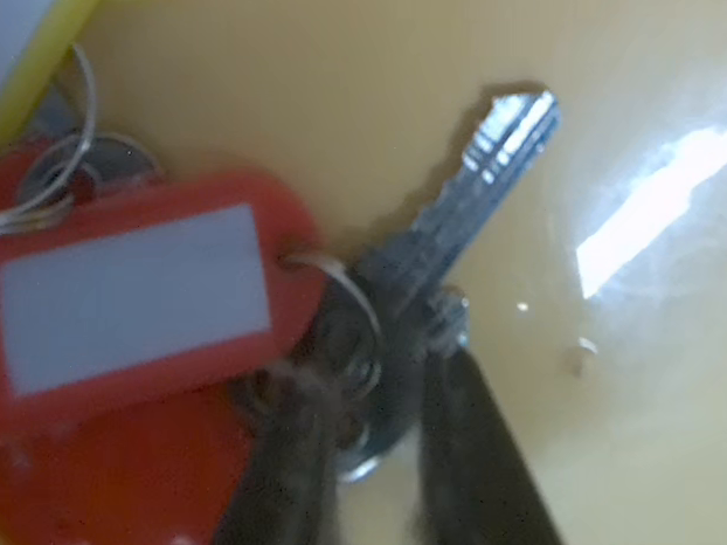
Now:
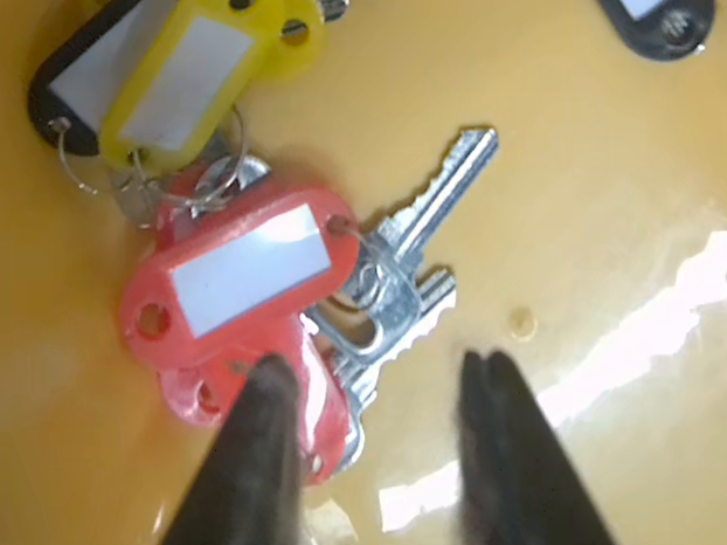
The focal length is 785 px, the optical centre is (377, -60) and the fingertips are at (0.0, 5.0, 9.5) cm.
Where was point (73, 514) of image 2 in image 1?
out of view
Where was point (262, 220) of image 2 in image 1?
[153, 237]
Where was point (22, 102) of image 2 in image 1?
out of view
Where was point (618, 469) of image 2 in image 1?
out of view
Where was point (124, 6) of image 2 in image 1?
out of view
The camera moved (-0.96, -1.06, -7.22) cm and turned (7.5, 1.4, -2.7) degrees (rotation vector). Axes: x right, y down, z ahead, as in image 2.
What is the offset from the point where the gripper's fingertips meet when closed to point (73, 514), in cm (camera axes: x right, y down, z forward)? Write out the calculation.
Same point in image 1: out of view, so can't triangulate
Estimated depth: about 12.5 cm
Right of the camera: about -4.9 cm
Down from the camera: about 8.6 cm
From the fingertips = (right, down, depth) - fingertips = (-4.9, 8.6, 12.5) - (0.0, 5.0, 9.5) = (-4.9, 3.6, 3.0) cm
Between the fingers? no
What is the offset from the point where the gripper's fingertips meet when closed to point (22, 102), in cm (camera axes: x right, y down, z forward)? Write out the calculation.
Same point in image 1: out of view, so can't triangulate
Estimated depth: about 15.2 cm
Right of the camera: about -6.9 cm
Down from the camera: about 2.9 cm
From the fingertips = (right, down, depth) - fingertips = (-6.9, 2.9, 15.2) - (0.0, 5.0, 9.5) = (-6.9, -2.1, 5.7) cm
Between the fingers? no
